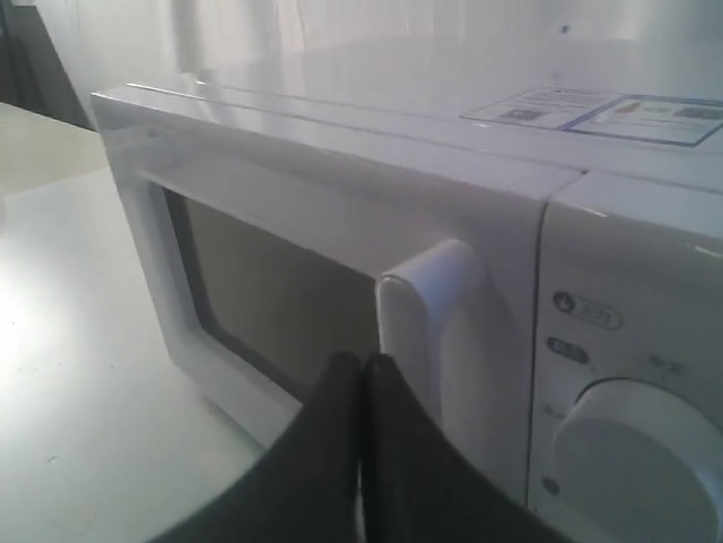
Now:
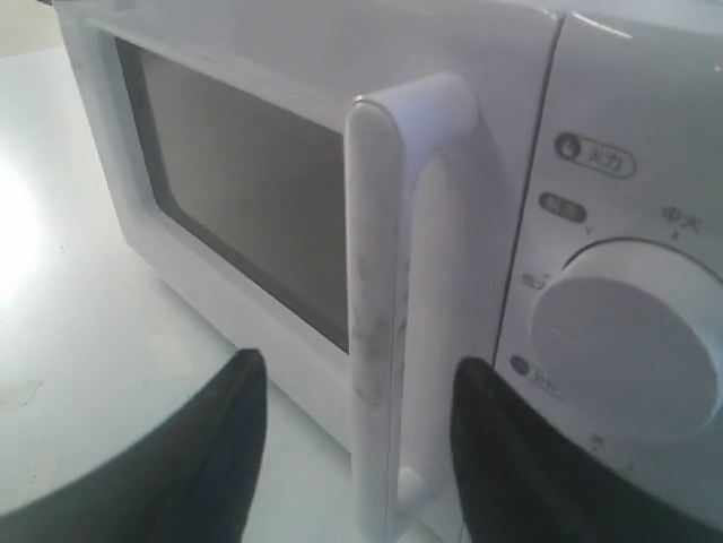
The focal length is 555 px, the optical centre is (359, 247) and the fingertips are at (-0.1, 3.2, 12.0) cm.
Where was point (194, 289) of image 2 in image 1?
[239, 405]
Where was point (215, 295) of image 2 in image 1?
[259, 411]
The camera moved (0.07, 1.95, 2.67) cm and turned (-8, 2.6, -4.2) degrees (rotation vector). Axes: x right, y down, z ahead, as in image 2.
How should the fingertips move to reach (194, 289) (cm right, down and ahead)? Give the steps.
Match in image 1: (239, 405)
Lens distortion: small
Without the rotation = (239, 405) rotated by (8, -2.6, 4.2) degrees = (208, 315)
Shift in y = 315 - 289 = 26 px
Pixels from centre = 315 - 247 = 68 px
Depth = (focal length * move down - pixels from centre * move ahead) / shift = (555 * 1.95 - 68 * 2.67) / 26 = (1082.25 - 181.56) / 26 = 900.69 / 26 = 34.6 cm
Right of the camera = (x - centre x) * depth / focal length = (194 - 359) * 34.6 / 555 = -10.3 cm
Down from the camera = (y - centre y) * depth / focal length = (289 - 247) * 34.6 / 555 = 2.6 cm
Offset = (right, down, depth) - fingertips = (-10.3, 2.6, 34.6) - (-0.1, 3.2, 12.0) = (-10.2, -0.6, 22.6) cm
Would the fingertips close on that exact spot? no
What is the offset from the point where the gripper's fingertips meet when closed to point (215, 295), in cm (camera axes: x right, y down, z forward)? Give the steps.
Match in image 1: (259, 411)
Lens distortion: small
Without the rotation = (259, 411) rotated by (8, -2.6, 4.2) degrees = (227, 322)
Shift in y = 322 - 295 = 27 px
Pixels from centre = 322 - 247 = 75 px
Depth = (focal length * move down - pixels from centre * move ahead) / shift = (555 * 1.95 - 75 * 2.67) / 27 = (1082.25 - 200.25) / 27 = 882 / 27 = 32.7 cm
Right of the camera = (x - centre x) * depth / focal length = (215 - 359) * 32.7 / 555 = -8.5 cm
Down from the camera = (y - centre y) * depth / focal length = (295 - 247) * 32.7 / 555 = 2.8 cm
Offset = (right, down, depth) - fingertips = (-8.5, 2.8, 32.7) - (-0.1, 3.2, 12.0) = (-8.4, -0.4, 20.7) cm
Would the fingertips close on that exact spot? no
